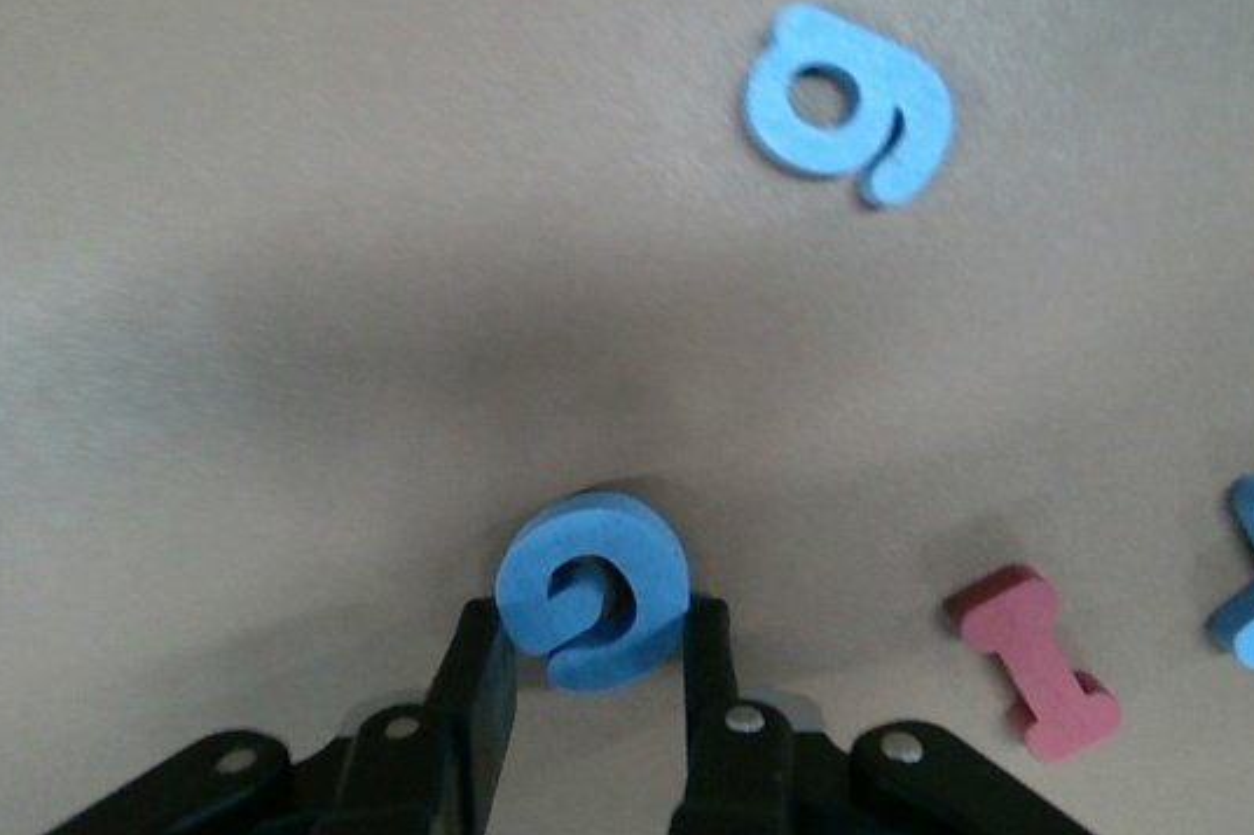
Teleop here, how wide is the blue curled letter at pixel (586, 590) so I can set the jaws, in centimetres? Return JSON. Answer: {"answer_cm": 3.2}
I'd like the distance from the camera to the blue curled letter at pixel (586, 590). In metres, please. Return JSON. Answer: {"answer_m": 0.146}
